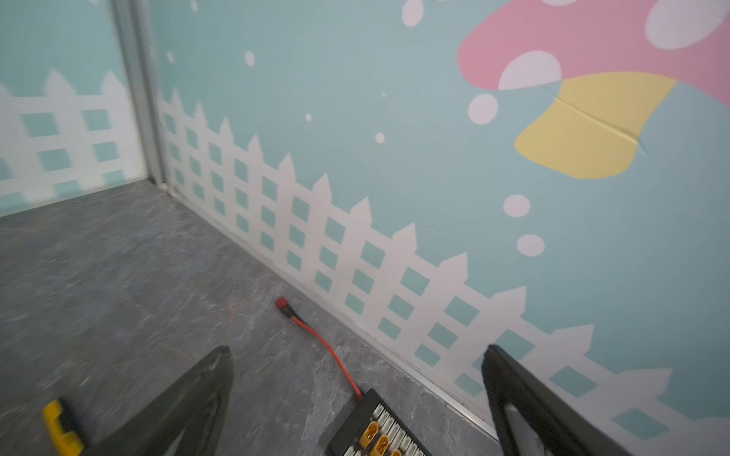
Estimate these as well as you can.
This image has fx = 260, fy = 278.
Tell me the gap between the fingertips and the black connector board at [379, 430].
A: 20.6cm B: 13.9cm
A: 20.6cm
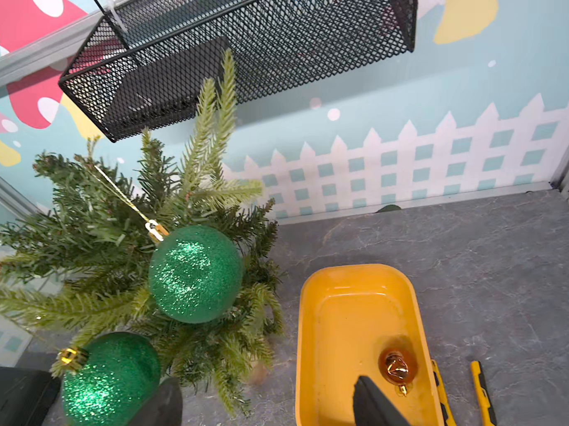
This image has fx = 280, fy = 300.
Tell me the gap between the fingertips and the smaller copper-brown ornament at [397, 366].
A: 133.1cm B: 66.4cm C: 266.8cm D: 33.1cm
D: 33.1cm
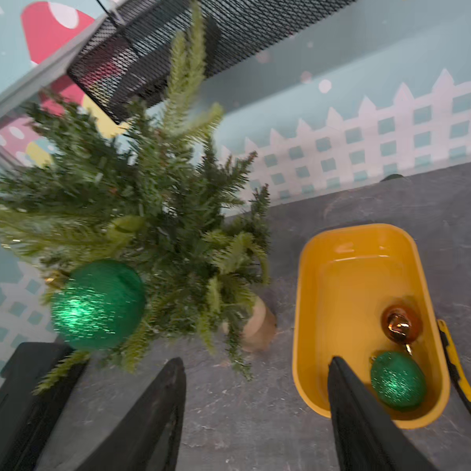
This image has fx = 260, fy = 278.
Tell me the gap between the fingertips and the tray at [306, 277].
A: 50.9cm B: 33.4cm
B: 33.4cm
